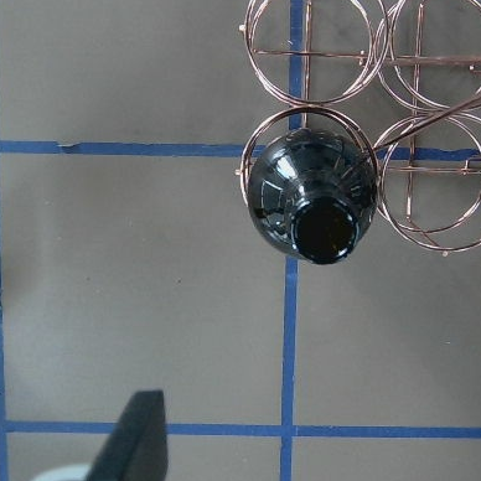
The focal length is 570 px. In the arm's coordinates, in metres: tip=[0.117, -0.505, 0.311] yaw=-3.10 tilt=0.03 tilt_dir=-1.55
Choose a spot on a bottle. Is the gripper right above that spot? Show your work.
Bottle: pixel (320, 169)
Where the gripper would land: (310, 235)
Gap right in the image: about 0.002 m
Gap up in the image: about 0.060 m
Image right, in the arm's axes = (cos(yaw), sin(yaw)) = (cos(-3.10), sin(-3.10)) = (-0.999, -0.042)
Image up, in the arm's axes = (-sin(yaw), cos(yaw)) = (0.042, -0.999)
Move = gap right * image right + gap up * image up = 0.002 * (-0.999, -0.042) + 0.060 * (0.042, -0.999) = (0.001, -0.060) m
New position = tip + move = (0.117, -0.505) + (0.001, -0.060) = (0.118, -0.565) m
Distance to move = sqrt(0.001^2 + (-0.060)^2) = 0.060 m
Lined up (within 0.02 m)? 0.060 >= 0.02, so no
